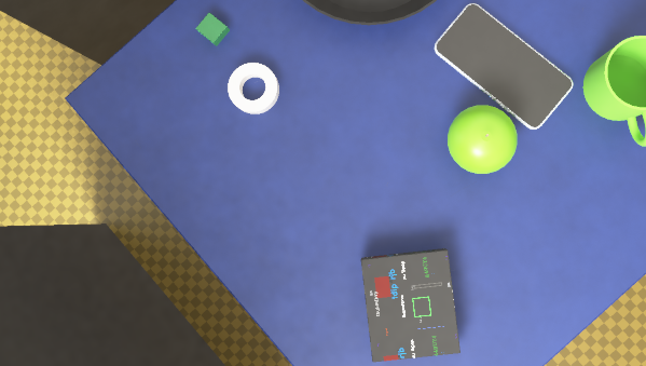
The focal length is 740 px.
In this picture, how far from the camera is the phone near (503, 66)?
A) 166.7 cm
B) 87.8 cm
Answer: B
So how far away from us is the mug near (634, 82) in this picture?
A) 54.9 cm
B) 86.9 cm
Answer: B
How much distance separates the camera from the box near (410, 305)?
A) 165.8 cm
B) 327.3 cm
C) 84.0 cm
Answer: C
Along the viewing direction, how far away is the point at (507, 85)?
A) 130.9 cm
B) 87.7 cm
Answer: B
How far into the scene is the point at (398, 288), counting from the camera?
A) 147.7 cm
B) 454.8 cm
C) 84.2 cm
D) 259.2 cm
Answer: C
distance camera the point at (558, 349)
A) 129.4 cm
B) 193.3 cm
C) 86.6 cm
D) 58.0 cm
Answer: C
